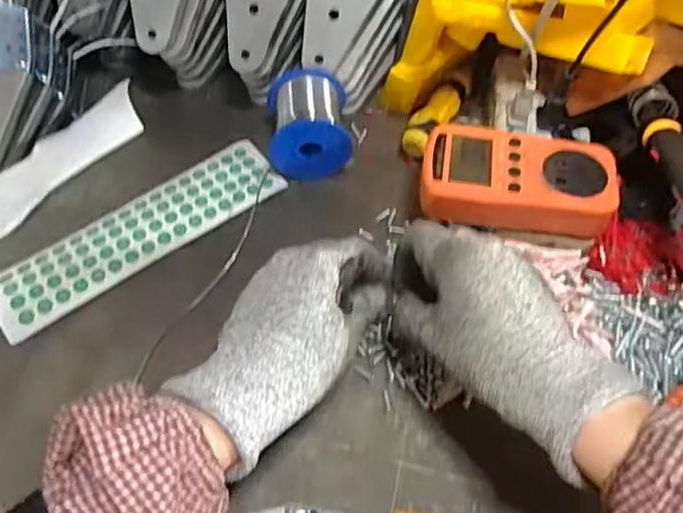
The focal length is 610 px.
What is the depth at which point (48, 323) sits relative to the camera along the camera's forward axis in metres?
0.414

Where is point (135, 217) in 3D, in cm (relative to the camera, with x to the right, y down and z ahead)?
(-15.5, -3.0, 45.5)

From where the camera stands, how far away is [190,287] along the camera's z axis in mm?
427

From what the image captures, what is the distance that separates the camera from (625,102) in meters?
0.455

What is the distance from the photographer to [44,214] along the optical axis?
46.2cm

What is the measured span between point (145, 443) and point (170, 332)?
0.143 meters

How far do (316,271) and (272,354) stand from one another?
51mm

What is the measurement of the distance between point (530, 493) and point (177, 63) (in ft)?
1.332

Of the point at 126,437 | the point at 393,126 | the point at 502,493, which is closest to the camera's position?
the point at 126,437

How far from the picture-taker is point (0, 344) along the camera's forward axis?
0.403m

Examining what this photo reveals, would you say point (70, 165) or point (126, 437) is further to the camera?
point (70, 165)

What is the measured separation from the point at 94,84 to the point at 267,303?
303 millimetres

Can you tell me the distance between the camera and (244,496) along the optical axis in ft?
1.192

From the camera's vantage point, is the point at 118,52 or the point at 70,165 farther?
the point at 118,52

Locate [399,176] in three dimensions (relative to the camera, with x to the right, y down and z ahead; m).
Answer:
(0.047, -0.065, 0.491)

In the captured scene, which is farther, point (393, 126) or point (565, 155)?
point (393, 126)

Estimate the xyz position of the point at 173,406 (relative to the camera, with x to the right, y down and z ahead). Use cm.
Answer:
(-7.9, 6.9, 29.3)

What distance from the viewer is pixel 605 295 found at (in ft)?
1.391

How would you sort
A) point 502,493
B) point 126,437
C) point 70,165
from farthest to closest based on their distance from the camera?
1. point 70,165
2. point 502,493
3. point 126,437

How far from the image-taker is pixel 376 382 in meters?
0.405

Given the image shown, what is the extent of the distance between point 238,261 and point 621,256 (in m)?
0.267

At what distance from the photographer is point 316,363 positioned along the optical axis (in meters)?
0.322
